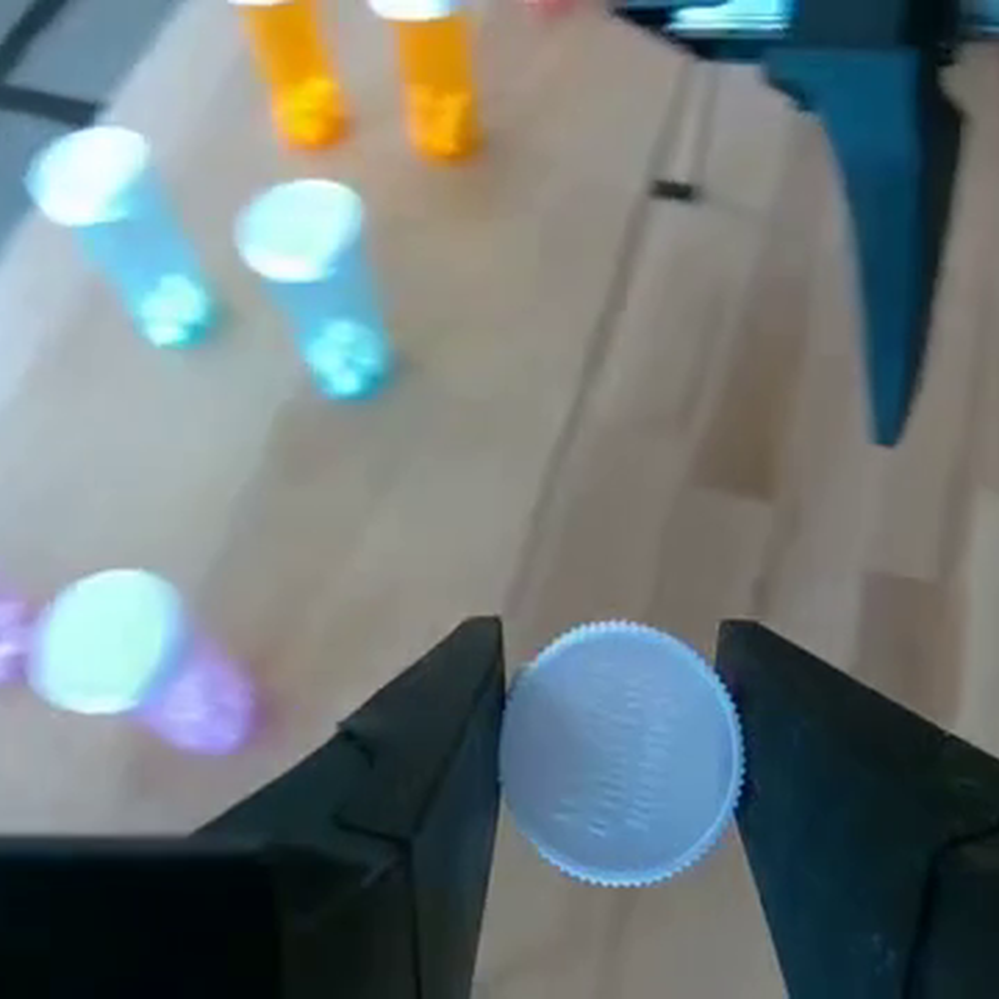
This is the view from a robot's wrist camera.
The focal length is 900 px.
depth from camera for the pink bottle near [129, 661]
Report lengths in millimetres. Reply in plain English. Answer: I'd estimate 166 mm.
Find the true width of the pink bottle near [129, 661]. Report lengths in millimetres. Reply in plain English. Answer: Around 24 mm, I'd say.
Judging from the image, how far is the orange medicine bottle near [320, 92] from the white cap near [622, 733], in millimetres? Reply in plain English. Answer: Looks like 273 mm.
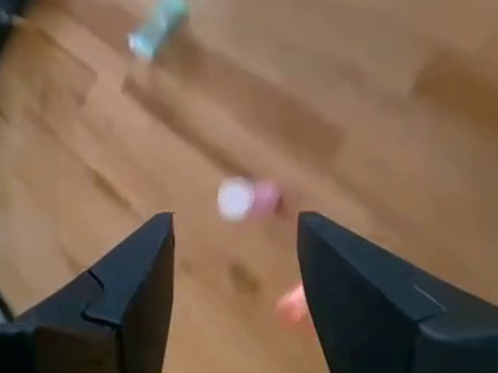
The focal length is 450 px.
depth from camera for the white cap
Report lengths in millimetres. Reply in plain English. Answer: I'd estimate 322 mm.
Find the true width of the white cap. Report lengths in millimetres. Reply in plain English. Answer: Around 26 mm, I'd say.
